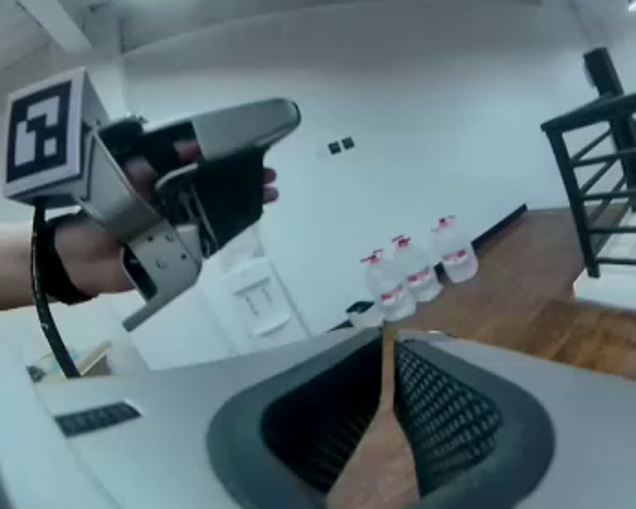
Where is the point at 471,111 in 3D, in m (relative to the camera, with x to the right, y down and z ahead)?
(1.450, -1.362, 2.142)

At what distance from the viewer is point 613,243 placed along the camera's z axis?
3.403 feet

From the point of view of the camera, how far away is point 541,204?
2.42 meters

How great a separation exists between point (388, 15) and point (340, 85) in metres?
0.93

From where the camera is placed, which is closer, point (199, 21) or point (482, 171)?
point (199, 21)

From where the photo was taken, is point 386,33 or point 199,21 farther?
point 386,33

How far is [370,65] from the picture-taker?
1.95 meters

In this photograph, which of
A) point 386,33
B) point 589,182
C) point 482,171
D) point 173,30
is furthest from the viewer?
point 482,171

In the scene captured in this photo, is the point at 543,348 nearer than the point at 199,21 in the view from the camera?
Yes

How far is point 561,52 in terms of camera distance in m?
2.25

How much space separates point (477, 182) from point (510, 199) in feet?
1.58

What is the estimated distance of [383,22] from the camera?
1.89 m

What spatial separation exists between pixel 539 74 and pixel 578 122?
271.4cm

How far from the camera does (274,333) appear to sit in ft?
5.94

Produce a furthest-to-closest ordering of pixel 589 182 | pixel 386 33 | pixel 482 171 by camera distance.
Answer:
pixel 482 171 → pixel 386 33 → pixel 589 182

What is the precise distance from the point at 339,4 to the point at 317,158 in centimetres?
142.6

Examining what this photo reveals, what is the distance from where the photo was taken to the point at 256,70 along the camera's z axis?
1.83 m

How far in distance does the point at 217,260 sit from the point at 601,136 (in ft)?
8.26

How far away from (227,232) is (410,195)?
2165 millimetres

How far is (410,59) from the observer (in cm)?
198.6

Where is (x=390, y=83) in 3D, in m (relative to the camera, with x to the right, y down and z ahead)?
(0.570, -1.443, 1.995)

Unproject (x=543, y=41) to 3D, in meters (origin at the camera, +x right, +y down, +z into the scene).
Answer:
(2.925, -2.793, 2.184)

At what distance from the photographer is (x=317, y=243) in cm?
208.0
